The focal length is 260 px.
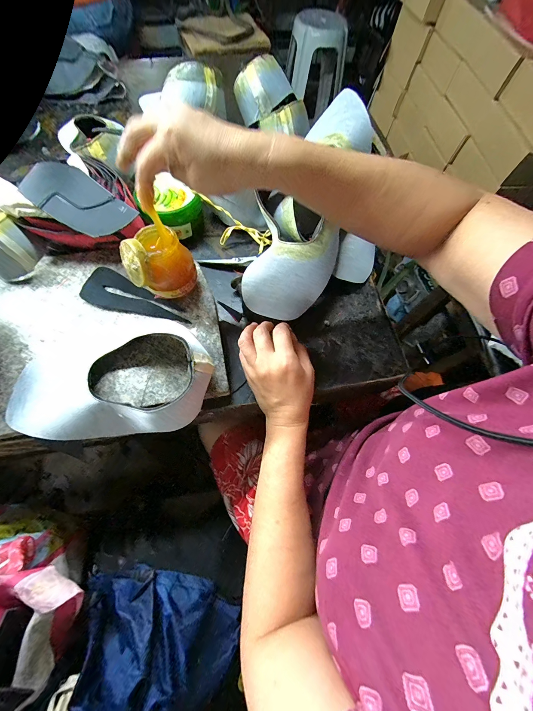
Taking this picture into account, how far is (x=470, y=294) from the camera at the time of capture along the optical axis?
25.1 centimetres

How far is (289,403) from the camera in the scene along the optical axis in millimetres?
311

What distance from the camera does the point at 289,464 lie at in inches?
11.79

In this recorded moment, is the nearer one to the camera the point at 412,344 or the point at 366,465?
the point at 366,465

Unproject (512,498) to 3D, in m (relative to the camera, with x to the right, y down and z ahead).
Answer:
(0.154, 0.089, 0.164)

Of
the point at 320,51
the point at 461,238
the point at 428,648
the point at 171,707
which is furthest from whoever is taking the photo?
the point at 320,51

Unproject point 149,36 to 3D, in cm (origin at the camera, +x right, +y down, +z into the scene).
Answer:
(-78.6, -214.9, 175.5)

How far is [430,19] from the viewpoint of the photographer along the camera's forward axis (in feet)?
2.664

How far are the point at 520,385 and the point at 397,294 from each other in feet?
2.971

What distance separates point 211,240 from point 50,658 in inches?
25.20

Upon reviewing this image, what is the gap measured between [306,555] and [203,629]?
0.220 metres

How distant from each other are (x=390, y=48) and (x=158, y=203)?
1295 mm

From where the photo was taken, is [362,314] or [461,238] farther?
[362,314]

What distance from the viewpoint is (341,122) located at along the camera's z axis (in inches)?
17.21

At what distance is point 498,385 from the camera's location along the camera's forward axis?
0.215 metres

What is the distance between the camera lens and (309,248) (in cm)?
35.3

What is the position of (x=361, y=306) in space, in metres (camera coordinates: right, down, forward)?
(0.151, -0.078, 0.412)

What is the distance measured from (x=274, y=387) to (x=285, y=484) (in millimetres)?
108

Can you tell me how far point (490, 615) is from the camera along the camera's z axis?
13.1 cm

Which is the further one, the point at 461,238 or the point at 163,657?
the point at 163,657

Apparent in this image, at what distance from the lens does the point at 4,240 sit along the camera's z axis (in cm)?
34.9

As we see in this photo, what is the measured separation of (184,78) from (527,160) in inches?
27.23

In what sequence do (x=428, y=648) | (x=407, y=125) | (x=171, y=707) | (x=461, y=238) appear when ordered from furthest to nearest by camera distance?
(x=407, y=125) → (x=171, y=707) → (x=461, y=238) → (x=428, y=648)
